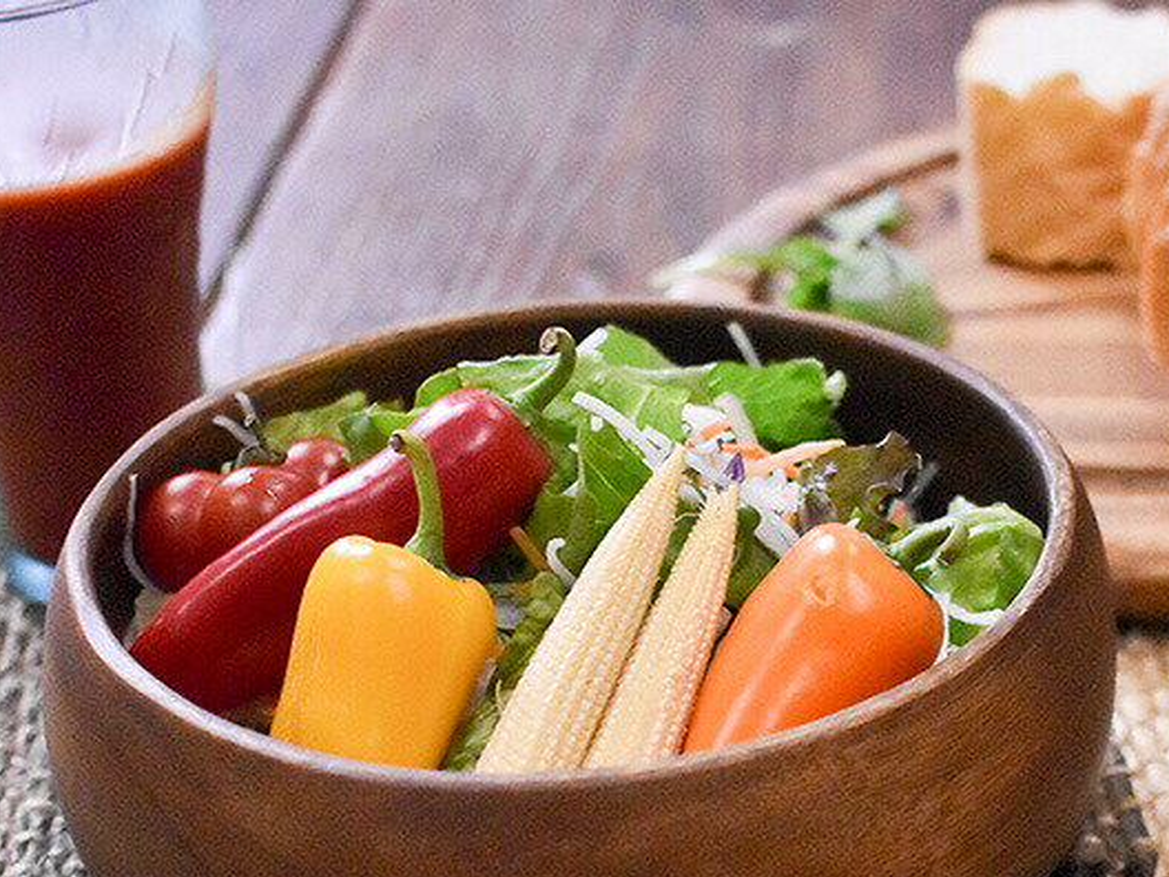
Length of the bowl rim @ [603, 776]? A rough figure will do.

22 cm

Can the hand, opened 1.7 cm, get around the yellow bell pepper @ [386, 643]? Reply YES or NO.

NO

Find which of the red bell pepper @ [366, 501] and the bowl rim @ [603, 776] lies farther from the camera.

the red bell pepper

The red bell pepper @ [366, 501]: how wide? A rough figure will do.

3 cm

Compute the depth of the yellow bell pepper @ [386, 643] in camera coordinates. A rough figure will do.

62 cm

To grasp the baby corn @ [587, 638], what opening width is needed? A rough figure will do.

2 cm

